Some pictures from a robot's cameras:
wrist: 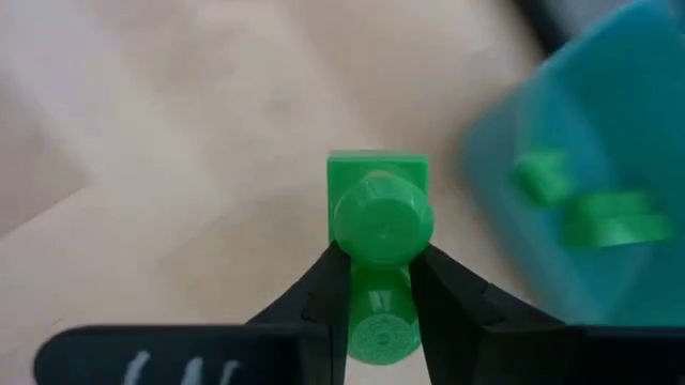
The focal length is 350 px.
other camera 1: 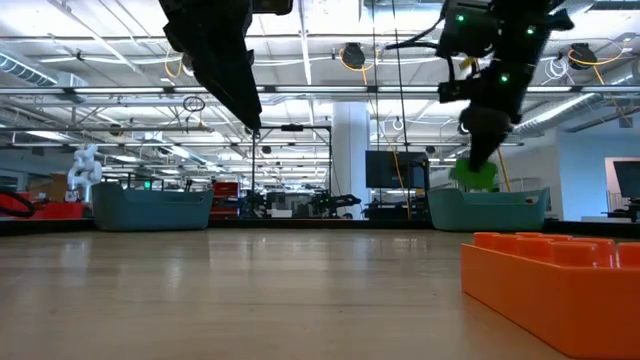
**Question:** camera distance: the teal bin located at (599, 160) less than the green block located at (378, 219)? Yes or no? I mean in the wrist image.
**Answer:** no

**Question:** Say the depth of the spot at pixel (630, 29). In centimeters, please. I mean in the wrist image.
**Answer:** 20.4 centimetres

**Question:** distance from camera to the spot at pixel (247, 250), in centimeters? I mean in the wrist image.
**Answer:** 18.8 centimetres

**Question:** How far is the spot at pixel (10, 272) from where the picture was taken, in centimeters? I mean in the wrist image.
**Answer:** 15.6 centimetres

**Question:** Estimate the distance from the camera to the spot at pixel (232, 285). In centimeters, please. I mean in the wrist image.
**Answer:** 18.4 centimetres

